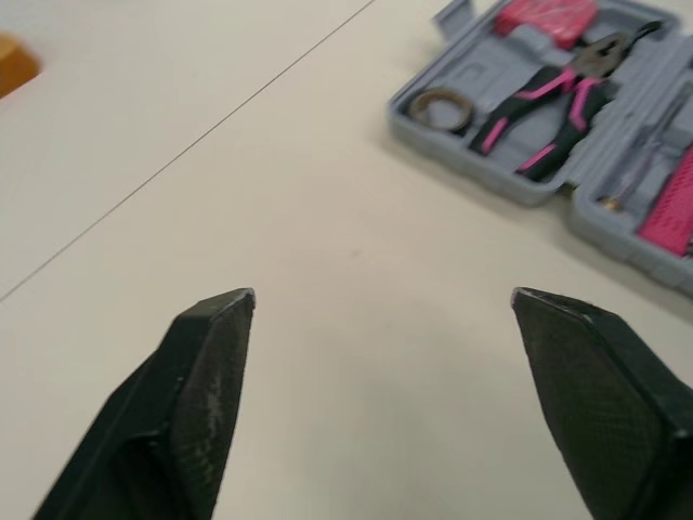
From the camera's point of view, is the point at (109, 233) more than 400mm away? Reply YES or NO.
NO
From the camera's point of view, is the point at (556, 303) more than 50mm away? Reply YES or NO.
YES
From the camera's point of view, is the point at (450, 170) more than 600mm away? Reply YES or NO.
NO
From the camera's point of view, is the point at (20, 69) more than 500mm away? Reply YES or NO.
NO
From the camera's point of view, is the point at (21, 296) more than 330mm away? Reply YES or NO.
NO
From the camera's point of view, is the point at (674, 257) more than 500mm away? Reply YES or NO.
NO
